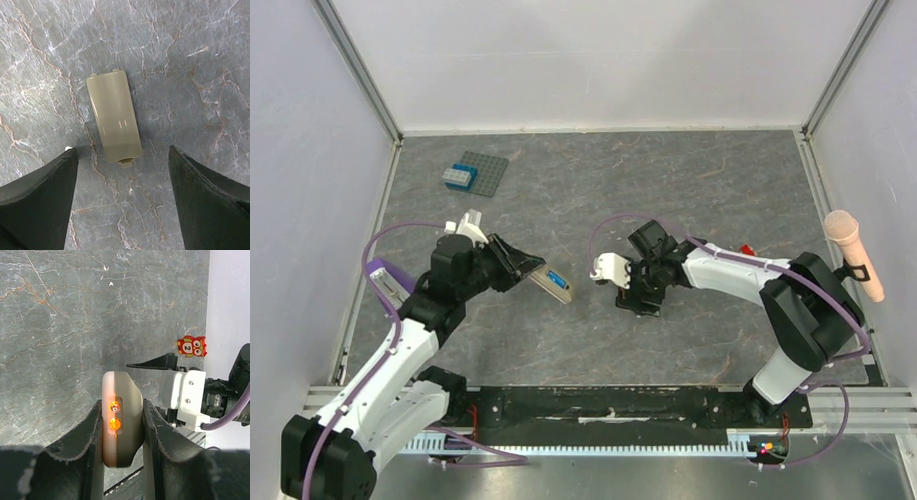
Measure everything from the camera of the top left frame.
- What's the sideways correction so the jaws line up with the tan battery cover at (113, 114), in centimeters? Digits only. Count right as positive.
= -0.5
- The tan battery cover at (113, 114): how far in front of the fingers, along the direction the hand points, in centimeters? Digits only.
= 1.1
